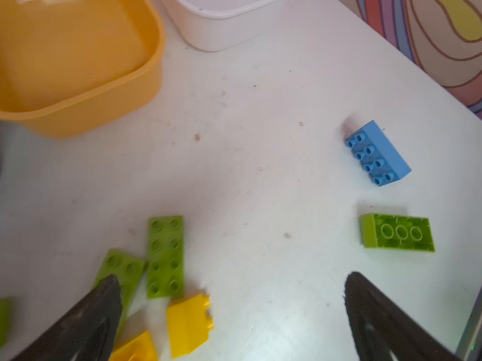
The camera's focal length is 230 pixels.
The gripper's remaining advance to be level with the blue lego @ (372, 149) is 17 centimetres.
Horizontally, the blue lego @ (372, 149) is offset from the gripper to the right.
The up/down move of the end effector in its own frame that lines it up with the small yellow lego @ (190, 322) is 10 centimetres down.
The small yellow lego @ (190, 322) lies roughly 11 centimetres from the fingertips.
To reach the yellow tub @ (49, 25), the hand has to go left.
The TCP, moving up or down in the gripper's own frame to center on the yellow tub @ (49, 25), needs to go 10 centimetres up.
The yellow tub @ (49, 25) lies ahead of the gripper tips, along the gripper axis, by 25 centimetres.
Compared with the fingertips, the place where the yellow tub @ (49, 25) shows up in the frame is higher.
